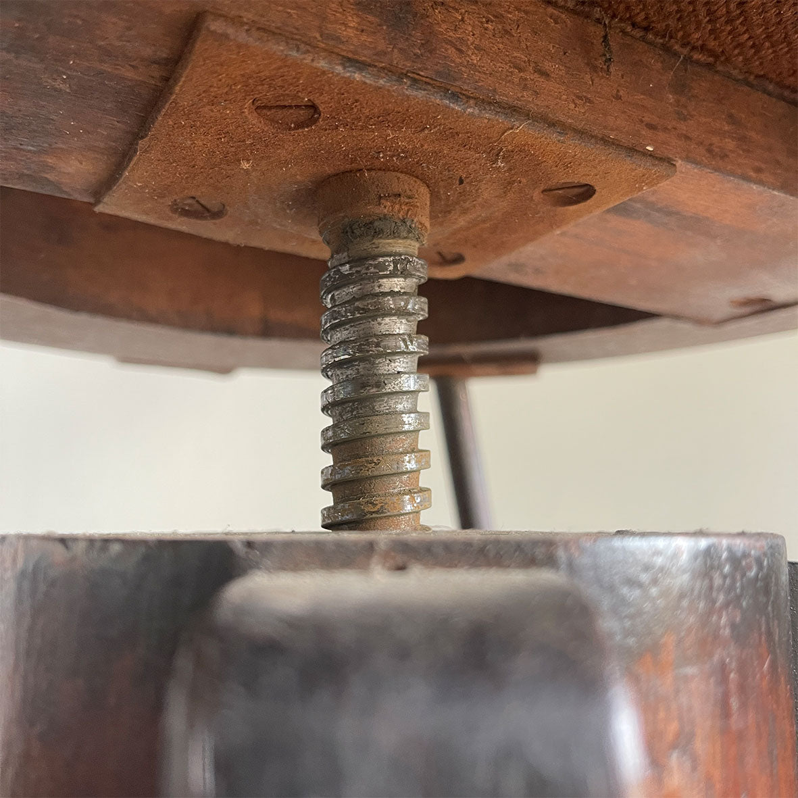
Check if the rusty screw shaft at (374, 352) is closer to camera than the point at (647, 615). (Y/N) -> N.
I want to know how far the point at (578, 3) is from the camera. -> 23.3 cm.
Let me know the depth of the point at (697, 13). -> 23.8 cm.
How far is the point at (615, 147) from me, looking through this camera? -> 23.7 cm.
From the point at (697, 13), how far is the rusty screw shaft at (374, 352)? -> 8.7 cm.
